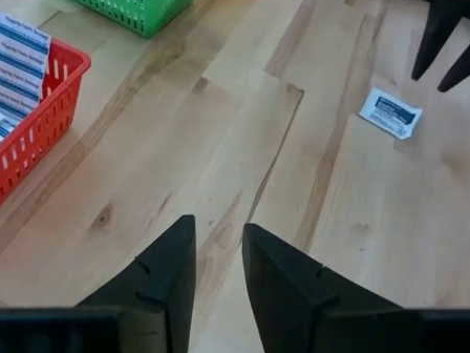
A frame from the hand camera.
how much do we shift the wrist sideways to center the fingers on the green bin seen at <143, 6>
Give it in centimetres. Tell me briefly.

Probably 4.7 cm left.

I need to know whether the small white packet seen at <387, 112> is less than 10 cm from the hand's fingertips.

No.

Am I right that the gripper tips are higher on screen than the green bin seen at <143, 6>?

No.

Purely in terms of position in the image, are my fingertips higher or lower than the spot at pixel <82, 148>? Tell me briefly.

In the image, the fingertips appear lower than the spot at pixel <82, 148>.

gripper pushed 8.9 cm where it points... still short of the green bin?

Yes.

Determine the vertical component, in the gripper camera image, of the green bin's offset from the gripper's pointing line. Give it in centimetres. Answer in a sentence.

Shift 9.2 cm up to line up.

